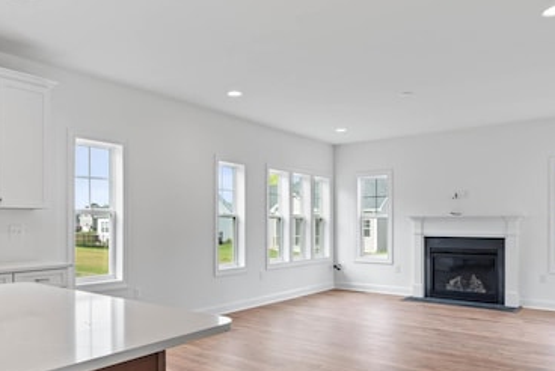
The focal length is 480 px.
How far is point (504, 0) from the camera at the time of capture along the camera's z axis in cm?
348

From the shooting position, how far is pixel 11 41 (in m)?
3.90

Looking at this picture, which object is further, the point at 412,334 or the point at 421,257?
the point at 421,257

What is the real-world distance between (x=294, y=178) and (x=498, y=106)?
10.5 ft

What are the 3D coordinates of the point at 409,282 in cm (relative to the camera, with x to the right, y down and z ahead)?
(222, 167, 825)

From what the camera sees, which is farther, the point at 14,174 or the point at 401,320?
the point at 401,320

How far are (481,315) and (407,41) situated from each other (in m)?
4.14

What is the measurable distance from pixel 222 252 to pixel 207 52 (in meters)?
3.14

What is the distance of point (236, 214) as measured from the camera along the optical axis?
6.86m

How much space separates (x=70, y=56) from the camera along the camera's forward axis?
4.29m

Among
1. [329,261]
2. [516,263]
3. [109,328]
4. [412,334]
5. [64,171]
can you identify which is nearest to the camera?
[109,328]

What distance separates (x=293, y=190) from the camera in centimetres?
815

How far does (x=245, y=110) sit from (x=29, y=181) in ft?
10.3

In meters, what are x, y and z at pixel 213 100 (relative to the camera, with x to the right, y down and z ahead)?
(-0.79, -1.01, 5.88)

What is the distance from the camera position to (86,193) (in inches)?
189

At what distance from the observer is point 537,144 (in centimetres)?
736

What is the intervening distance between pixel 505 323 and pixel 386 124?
3189mm

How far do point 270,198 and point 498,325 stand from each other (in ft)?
11.7

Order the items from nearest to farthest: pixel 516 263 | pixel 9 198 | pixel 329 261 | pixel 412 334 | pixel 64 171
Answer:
pixel 9 198
pixel 64 171
pixel 412 334
pixel 516 263
pixel 329 261

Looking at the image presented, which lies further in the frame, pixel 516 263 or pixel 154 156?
pixel 516 263

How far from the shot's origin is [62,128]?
14.8ft

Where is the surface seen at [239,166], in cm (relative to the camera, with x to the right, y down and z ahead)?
(-57, -25, 691)

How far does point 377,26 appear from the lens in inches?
151
